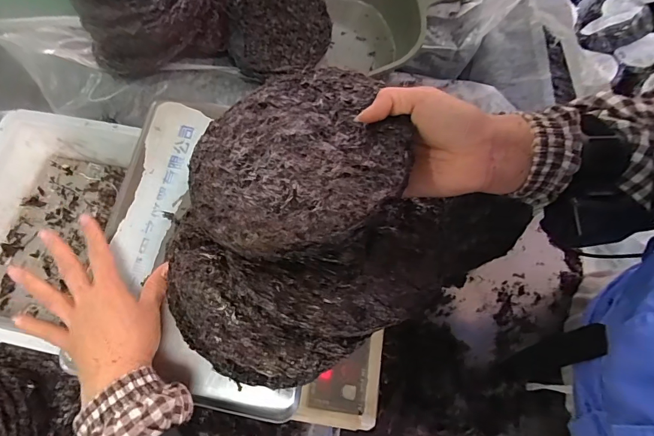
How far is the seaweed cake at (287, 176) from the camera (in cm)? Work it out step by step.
Endpoints: (188, 165), (412, 163)
Actual size ≈ 19.5 cm
Size in the image = √((412 - 188)² + (165 - 163)²) = 224 px
Focal length ≈ 390 px
Depth = focal length × actual size / size in the image = 390 × 19.5 / 224 = 34.0 cm
